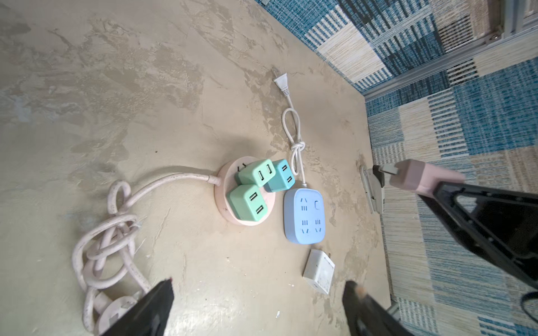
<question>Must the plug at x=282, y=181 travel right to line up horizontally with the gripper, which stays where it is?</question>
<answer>no</answer>
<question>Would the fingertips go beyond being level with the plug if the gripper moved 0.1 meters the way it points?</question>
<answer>no</answer>
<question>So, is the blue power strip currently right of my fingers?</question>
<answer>yes</answer>
